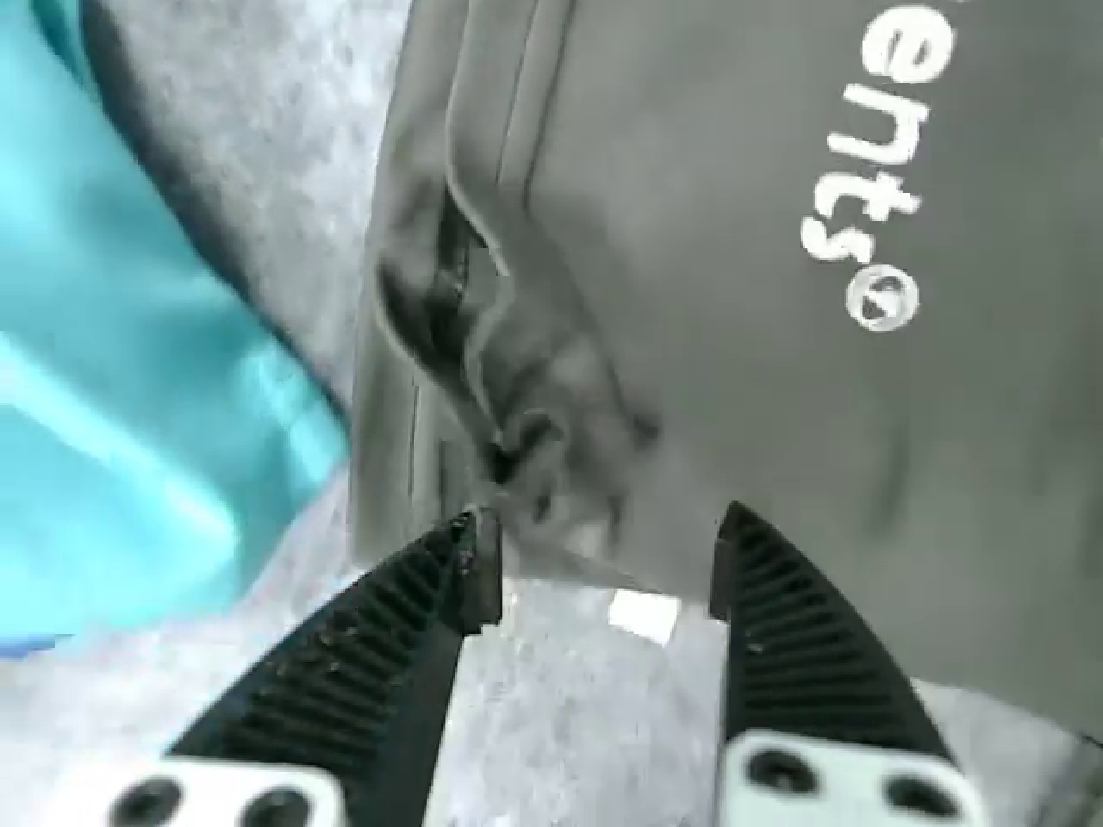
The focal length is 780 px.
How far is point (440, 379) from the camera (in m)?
0.152
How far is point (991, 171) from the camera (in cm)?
15.1
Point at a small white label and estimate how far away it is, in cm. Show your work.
Position in the image: (647, 617)
Edges: (613, 600), (674, 624)
Span in pixels = sqrt((674 - 613)^2 + (624 - 600)^2) = 66 px
Real span ≈ 1.7 cm
Distance = focal length * real span / span in pixels = 780 * 1.7 / 66 = 20.1 cm
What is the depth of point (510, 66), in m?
0.144
